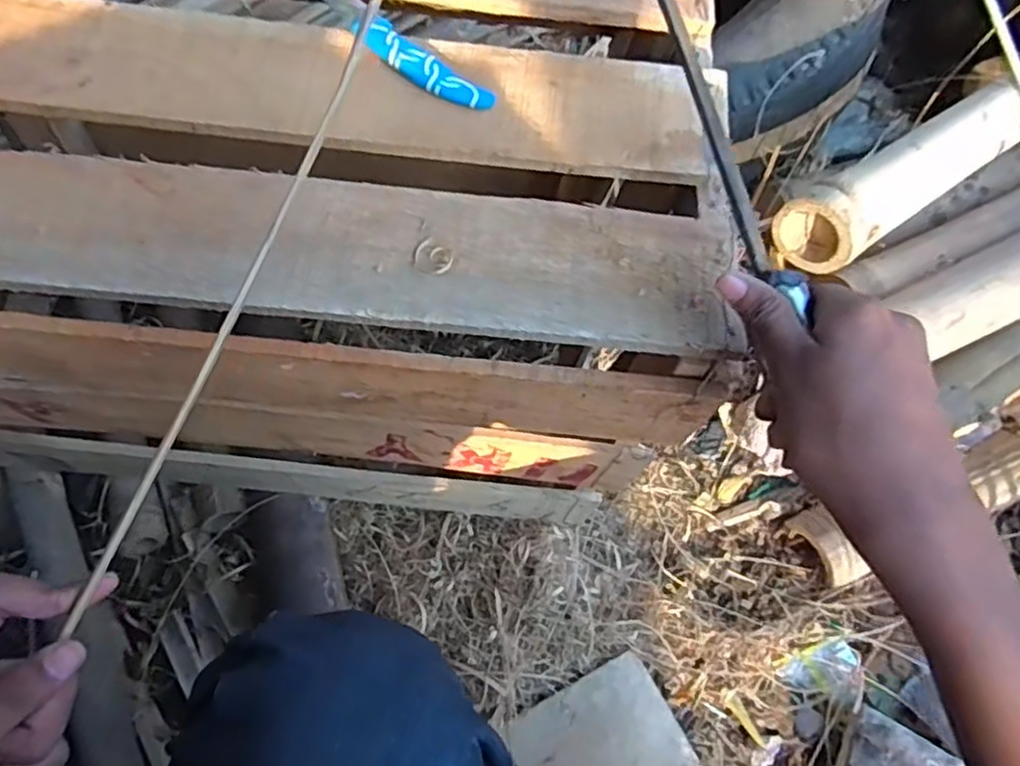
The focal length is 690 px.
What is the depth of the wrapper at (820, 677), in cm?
70.1
